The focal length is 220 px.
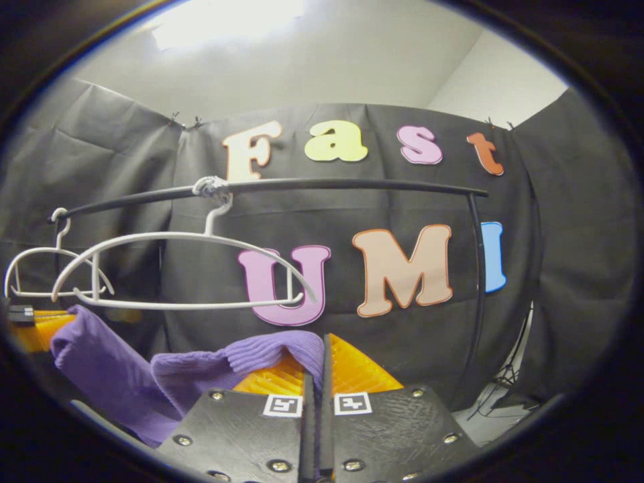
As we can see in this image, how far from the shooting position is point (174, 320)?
0.57 meters

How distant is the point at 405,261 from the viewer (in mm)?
631

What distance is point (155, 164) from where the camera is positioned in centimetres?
61.3

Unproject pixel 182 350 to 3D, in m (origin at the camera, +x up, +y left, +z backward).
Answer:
(-0.438, 0.494, -0.548)

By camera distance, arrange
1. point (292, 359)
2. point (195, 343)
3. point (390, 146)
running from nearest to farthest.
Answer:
1. point (292, 359)
2. point (195, 343)
3. point (390, 146)

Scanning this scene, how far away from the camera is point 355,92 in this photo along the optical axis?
48.39 inches

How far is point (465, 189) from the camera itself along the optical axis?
0.35 metres

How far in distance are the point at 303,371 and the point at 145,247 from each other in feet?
2.39

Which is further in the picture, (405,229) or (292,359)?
(405,229)

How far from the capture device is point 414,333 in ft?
1.98

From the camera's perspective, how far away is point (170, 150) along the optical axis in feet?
2.31

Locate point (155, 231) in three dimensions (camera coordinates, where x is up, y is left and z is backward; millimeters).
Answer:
(45, 565, -570)

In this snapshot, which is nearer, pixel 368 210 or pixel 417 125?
pixel 368 210

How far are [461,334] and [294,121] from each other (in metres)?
1.17

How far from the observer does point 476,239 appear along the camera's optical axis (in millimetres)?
340

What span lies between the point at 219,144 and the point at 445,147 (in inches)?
39.20

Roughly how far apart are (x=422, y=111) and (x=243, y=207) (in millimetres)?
1018
